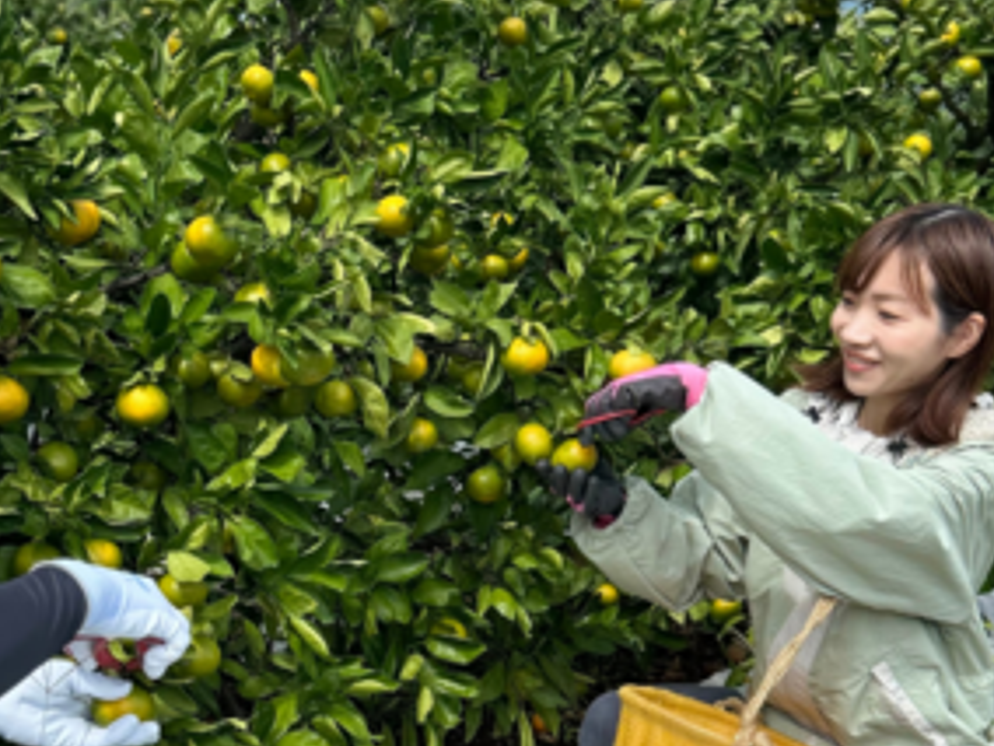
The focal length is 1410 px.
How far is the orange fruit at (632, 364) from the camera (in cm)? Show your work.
Edges: (608, 371), (654, 356)
True size: about 7.7 cm
Apparent size = sqrt((654 - 608)^2 + (371 - 356)^2) = 48 px
Distance from the camera = focal length * true size / apparent size = 1410 * 7.7 / 48 = 226.2 cm
